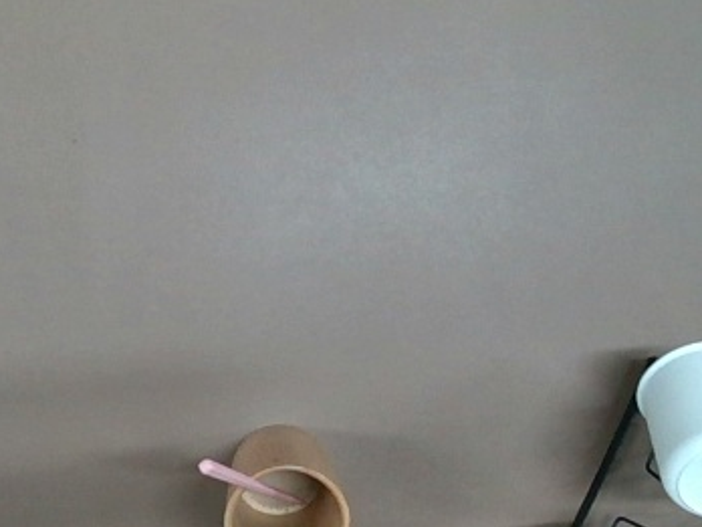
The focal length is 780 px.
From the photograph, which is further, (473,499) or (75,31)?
(473,499)

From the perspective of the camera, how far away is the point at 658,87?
0.650 m

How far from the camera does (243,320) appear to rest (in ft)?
2.009

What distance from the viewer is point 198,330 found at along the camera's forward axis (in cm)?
60.8

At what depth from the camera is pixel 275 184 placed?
61.4cm

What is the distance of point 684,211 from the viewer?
655 mm

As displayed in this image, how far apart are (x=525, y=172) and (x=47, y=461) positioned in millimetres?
444

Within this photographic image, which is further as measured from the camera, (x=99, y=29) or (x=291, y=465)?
(x=99, y=29)

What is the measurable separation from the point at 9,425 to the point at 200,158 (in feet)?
0.859

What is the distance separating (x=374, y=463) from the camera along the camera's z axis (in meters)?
0.627

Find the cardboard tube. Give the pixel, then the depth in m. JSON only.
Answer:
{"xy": [287, 505], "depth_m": 0.591}

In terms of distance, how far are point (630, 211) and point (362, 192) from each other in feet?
0.698

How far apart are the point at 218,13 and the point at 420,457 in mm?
382

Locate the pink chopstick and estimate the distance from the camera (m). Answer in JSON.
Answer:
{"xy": [253, 487], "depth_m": 0.493}

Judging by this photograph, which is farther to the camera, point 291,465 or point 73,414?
point 73,414

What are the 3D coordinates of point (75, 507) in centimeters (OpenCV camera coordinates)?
(-22.3, 19.8, 59.7)

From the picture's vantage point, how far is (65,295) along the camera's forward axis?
594 mm

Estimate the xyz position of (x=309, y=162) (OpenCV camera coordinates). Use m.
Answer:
(-0.034, -0.077, 0.617)

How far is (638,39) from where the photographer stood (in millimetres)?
647
